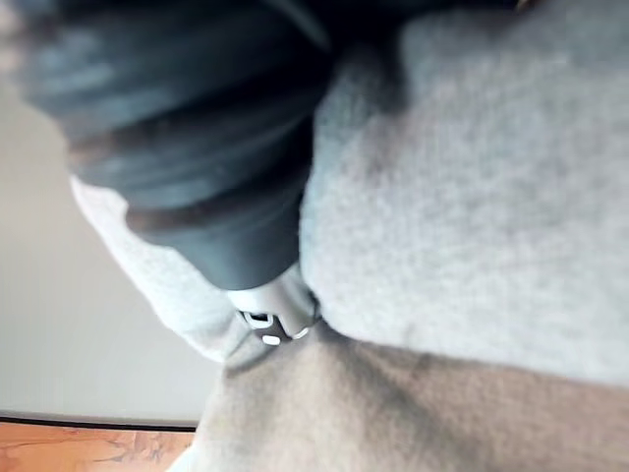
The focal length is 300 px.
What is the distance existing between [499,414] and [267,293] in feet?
0.194

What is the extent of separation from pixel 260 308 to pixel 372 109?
0.057m

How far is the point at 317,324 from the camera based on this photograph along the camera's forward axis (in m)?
0.097

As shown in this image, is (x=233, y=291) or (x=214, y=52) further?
(x=233, y=291)

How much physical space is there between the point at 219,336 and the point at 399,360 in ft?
0.205

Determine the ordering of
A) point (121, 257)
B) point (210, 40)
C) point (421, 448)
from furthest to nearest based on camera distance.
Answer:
point (121, 257), point (421, 448), point (210, 40)

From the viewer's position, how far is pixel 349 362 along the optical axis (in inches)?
3.36

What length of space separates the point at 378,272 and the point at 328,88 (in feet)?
0.133

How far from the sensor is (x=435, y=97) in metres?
0.053

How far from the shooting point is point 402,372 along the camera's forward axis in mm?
77

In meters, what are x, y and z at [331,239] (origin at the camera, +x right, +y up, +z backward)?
(0.006, 0.002, -0.071)

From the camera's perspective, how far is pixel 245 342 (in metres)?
0.106

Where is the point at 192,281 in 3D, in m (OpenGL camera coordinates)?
(-0.035, -0.011, -0.091)

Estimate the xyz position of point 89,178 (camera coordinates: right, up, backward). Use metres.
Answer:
(-0.041, 0.013, -0.056)

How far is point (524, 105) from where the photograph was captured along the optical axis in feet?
0.157

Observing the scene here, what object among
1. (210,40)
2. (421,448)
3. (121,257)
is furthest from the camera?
(121,257)

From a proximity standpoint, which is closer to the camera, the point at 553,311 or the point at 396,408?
the point at 553,311

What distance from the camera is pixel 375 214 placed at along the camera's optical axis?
0.208 feet

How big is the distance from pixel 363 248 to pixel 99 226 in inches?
2.85

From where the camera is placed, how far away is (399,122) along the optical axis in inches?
2.25

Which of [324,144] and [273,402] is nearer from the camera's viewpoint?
[324,144]

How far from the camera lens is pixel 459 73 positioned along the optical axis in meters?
0.051
